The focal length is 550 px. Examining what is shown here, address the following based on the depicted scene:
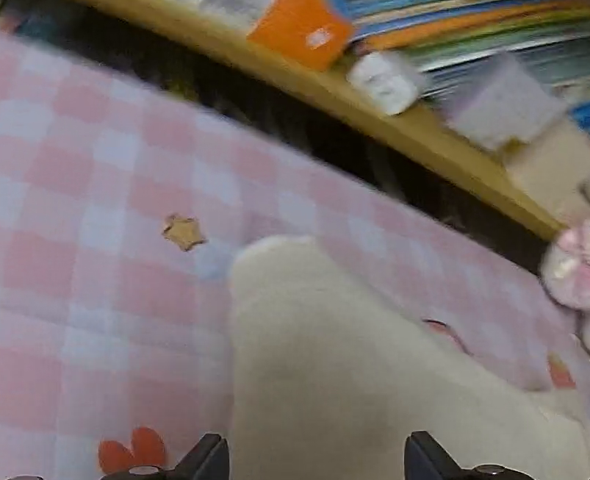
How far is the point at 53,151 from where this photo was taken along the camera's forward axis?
225 mm

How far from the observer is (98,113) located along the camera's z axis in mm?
257

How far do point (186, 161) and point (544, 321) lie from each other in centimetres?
30.3

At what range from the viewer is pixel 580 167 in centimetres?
42.4

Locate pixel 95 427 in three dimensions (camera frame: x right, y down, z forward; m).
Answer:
(-0.065, 0.058, 0.161)

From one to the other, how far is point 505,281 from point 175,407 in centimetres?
30.0

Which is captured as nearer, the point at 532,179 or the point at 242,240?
the point at 242,240

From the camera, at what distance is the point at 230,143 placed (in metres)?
0.302

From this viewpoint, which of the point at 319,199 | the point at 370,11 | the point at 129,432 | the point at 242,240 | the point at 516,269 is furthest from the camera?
the point at 516,269

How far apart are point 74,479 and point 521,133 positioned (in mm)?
407

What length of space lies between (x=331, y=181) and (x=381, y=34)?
124 mm

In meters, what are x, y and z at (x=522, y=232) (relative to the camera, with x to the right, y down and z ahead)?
(0.204, -0.010, 0.469)

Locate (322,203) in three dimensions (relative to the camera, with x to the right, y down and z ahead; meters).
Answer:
(0.016, -0.021, 0.317)

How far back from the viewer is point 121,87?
0.930 ft

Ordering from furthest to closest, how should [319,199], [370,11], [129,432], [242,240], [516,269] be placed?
1. [516,269]
2. [370,11]
3. [319,199]
4. [242,240]
5. [129,432]

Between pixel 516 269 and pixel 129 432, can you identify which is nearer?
pixel 129 432

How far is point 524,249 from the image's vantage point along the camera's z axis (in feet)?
1.530

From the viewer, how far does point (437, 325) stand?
309mm

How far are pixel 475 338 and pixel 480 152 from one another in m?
0.178

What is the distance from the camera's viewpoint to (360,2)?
36.8 cm

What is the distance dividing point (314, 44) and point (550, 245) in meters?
0.282

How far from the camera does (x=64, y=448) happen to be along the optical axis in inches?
5.92

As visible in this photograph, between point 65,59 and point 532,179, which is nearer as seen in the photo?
point 65,59
